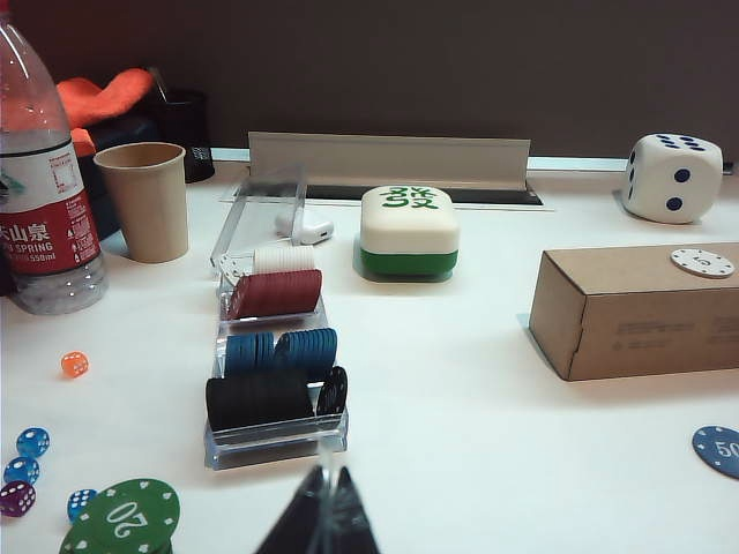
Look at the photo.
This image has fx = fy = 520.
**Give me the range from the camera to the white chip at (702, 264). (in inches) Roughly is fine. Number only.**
14

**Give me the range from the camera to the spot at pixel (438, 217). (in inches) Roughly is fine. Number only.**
17

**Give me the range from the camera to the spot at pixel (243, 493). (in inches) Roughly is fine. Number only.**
11

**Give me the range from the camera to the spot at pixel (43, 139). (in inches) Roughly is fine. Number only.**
14

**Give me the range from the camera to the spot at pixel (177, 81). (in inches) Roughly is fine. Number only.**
27

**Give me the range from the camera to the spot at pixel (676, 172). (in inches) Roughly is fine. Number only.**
22

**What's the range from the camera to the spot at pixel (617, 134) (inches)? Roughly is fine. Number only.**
28

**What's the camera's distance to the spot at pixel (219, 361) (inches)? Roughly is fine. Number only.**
13

